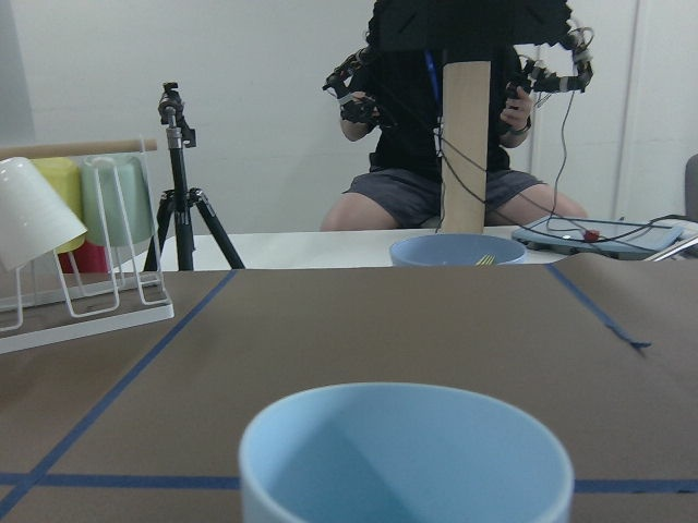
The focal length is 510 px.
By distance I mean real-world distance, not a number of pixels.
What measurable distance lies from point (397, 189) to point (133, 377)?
1.16m

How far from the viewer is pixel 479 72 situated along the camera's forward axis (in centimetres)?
113.5

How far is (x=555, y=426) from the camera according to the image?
0.31m

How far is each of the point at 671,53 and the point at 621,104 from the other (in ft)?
0.96

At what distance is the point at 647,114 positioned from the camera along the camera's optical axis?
2.37 m

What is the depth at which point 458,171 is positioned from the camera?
1.19 meters

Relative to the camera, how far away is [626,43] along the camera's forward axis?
229.0 centimetres

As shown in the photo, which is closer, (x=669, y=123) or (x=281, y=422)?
(x=281, y=422)

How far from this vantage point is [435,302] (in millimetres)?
522

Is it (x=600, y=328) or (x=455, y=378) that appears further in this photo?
(x=600, y=328)

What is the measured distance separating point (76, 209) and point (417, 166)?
3.843 ft

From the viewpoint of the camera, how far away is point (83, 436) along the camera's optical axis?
325mm

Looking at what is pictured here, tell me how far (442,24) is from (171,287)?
33.75 inches

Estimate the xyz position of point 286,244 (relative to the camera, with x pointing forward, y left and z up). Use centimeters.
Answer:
(122.0, 15.2, 4.8)

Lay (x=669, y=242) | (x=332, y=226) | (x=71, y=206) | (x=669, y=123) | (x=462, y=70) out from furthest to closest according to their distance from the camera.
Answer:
(x=669, y=123)
(x=332, y=226)
(x=462, y=70)
(x=669, y=242)
(x=71, y=206)

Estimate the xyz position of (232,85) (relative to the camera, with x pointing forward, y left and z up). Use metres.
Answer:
(2.413, 0.556, 0.852)

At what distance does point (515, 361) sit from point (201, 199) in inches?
23.40

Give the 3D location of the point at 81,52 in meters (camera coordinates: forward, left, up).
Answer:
(2.382, 1.265, 0.999)

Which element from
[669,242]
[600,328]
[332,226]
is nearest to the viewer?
[600,328]

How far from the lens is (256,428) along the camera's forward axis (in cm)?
15.8

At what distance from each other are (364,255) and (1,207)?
2.457 feet

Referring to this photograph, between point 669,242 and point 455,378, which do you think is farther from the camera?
point 669,242

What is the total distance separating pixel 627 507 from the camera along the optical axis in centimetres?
24.8
